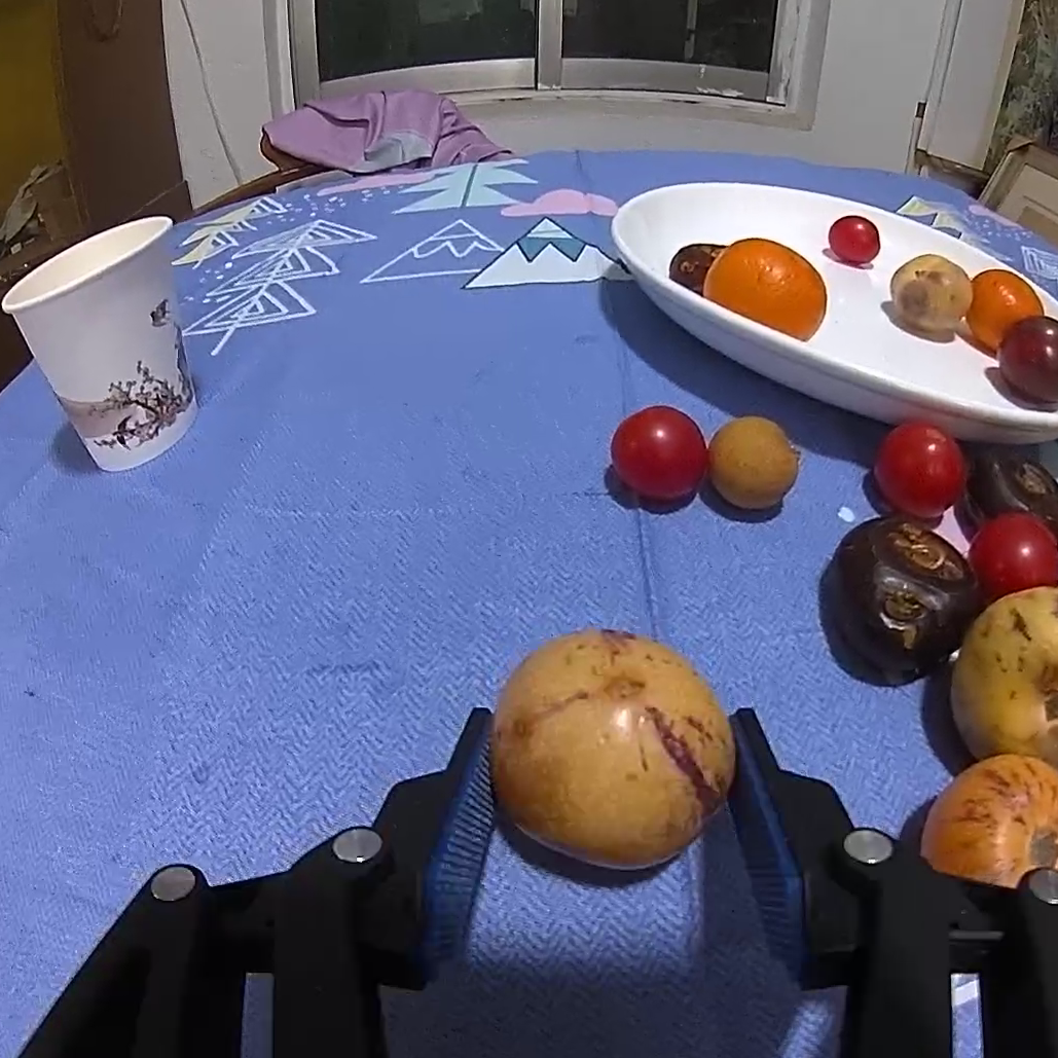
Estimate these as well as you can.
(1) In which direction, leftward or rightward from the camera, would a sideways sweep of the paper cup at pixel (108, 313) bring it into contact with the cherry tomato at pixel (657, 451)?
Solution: rightward
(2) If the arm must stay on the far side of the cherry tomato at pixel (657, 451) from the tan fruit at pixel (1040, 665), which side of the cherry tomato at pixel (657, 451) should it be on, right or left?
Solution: left
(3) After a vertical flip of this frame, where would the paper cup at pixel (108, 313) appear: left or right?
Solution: left
